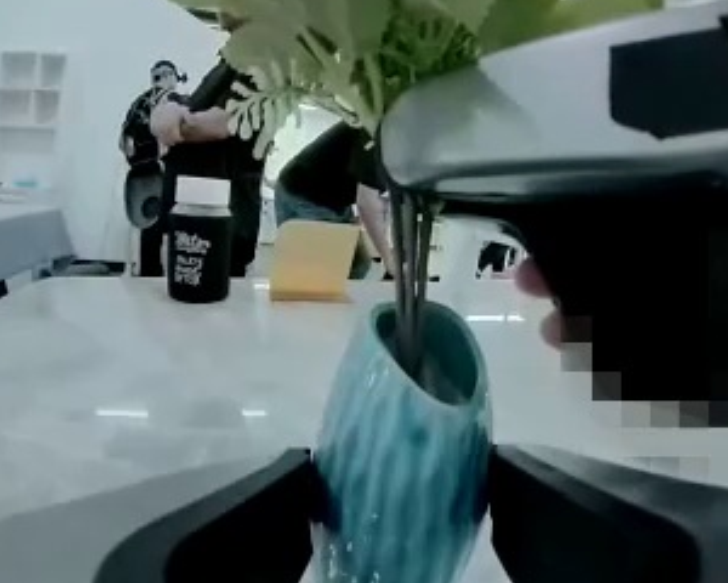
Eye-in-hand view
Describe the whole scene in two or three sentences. A blue-green vase with leafy stems in it stands between two dark gripper jaws at a glossy white table. Further back on the table are a black container with a white lid and a yellowish-tan object, and a silver and black device reaches in from the right with fingertips showing beside it. People in dark clothes are in the background of a bright, white-walled room.
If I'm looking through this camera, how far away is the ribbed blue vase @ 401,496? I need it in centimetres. 6.4 cm from the camera.
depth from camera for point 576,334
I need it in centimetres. About 11.1 cm.
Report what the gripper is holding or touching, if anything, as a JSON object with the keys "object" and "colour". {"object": "vase", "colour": "blue-green"}
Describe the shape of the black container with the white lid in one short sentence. It is roughly cylindrical, with a narrower lid on top.
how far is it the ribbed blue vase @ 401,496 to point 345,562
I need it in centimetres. About 2.2 cm, straight-line.
